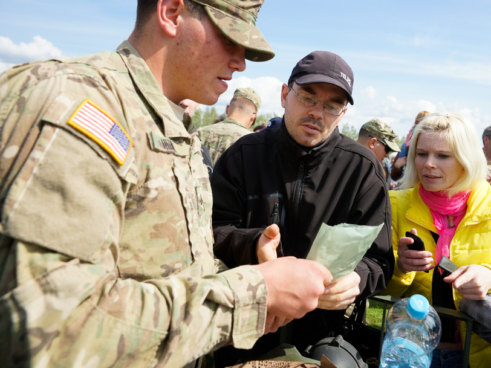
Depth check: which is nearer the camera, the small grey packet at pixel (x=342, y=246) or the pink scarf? The small grey packet is closer to the camera.
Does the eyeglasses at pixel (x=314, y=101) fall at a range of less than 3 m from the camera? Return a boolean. True
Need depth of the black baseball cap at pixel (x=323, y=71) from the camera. Looks like 1.47 m.
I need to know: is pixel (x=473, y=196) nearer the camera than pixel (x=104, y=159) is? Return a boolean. False
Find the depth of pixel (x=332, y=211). It's about 1.44 m away.
